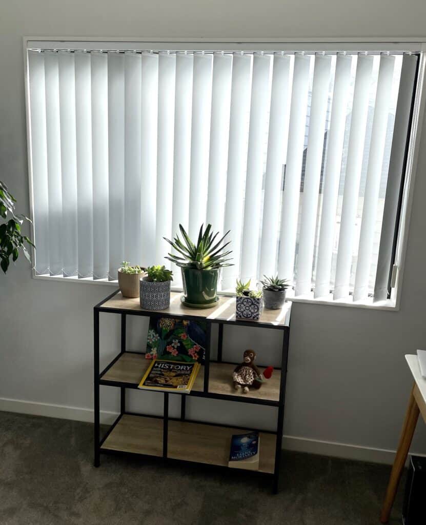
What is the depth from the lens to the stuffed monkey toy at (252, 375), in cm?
219.7
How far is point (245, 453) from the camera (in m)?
2.264
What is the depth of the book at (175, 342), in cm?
240.8
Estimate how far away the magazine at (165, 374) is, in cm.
223.6
